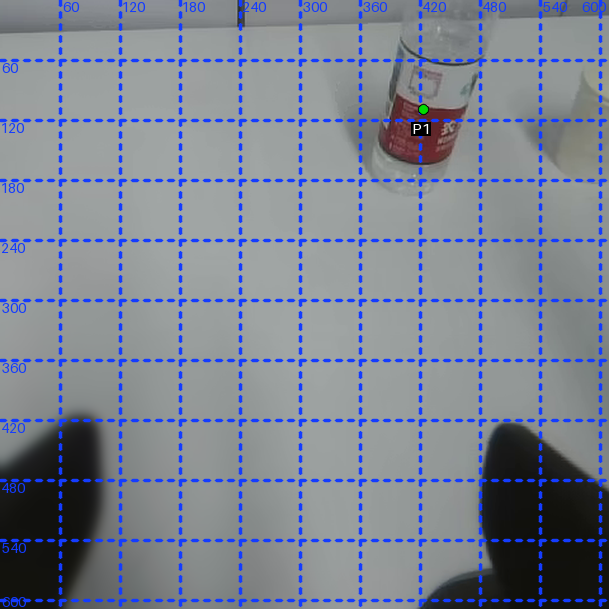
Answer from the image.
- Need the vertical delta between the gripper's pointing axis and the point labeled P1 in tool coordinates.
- 1.1 inches up.
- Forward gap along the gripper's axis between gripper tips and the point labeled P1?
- 14.1 inches.
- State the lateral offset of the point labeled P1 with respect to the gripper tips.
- 3.6 inches to the right.
